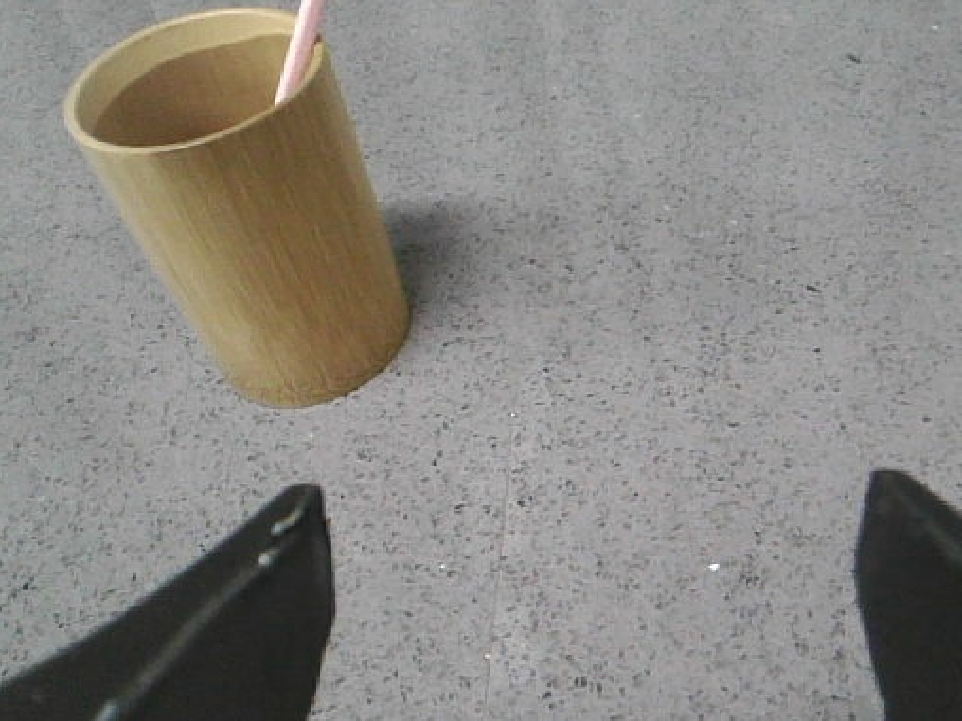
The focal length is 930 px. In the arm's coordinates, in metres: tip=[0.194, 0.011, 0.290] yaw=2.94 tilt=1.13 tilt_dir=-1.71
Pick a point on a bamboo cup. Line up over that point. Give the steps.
Bamboo cup: pixel (249, 209)
Spot straight below the gripper: below the picture
Gap right in the picture ≈ -0.120 m
Gap up in the picture ≈ 0.162 m
Picture right, in the arm's axes = (cos(yaw), sin(yaw)) = (cos(2.94), sin(2.94)) = (-0.980, 0.200)
Picture up, in the arm's axes = (-sin(yaw), cos(yaw)) = (-0.200, -0.980)
Move = gap right × picture right + gap up × picture up = -0.120 × (-0.980, 0.200) + 0.162 × (-0.200, -0.980) = (0.085, -0.183) m
Goal = tip + move = (0.194, 0.011) + (0.085, -0.183) = (0.279, -0.172) m
Distance to move = √(0.085² + (-0.183)²) = 0.202 m
Lined up before moving (within 0.02 m)? 0.202 ≥ 0.02, so no
